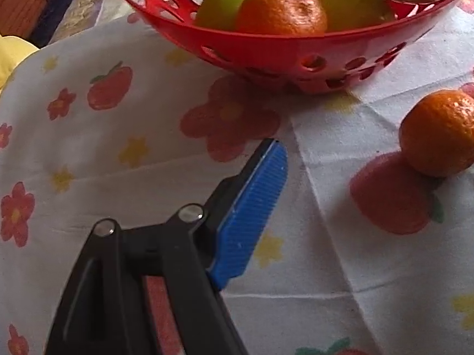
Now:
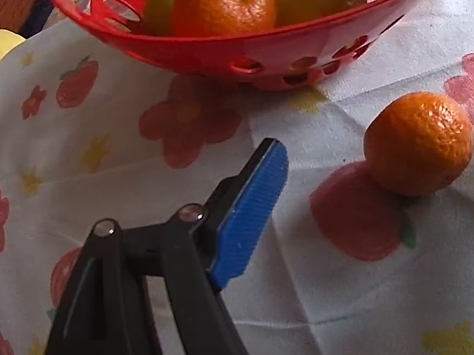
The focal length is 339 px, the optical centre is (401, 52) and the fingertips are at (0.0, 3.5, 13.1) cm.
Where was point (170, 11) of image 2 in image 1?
[235, 17]
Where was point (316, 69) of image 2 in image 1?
[353, 74]
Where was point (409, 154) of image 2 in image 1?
[439, 139]
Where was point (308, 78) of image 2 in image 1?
[344, 83]
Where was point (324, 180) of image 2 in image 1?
[361, 169]
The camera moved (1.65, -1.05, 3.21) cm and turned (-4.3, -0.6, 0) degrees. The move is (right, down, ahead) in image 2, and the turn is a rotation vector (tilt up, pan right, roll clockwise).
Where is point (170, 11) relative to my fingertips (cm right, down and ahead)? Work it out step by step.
In image 1: (235, 17)
Lens distortion: too large to triangulate
Estimated depth: about 13.0 cm
Right of the camera: about -10.7 cm
Down from the camera: about -1.9 cm
Offset = (right, down, depth) - fingertips = (-10.7, -1.9, 13.0) - (0.0, 3.5, 13.1) = (-10.7, -5.4, -0.1) cm
If I closed now, would that point be between the fingertips? no
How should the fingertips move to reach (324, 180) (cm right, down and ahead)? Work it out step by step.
In image 1: (361, 169)
Lens distortion: too large to triangulate
Estimated depth: about 14.8 cm
Right of the camera: about -3.6 cm
Down from the camera: about 6.0 cm
Offset = (right, down, depth) - fingertips = (-3.6, 6.0, 14.8) - (0.0, 3.5, 13.1) = (-3.6, 2.5, 1.7) cm
If I closed now, would that point be between the fingertips? no
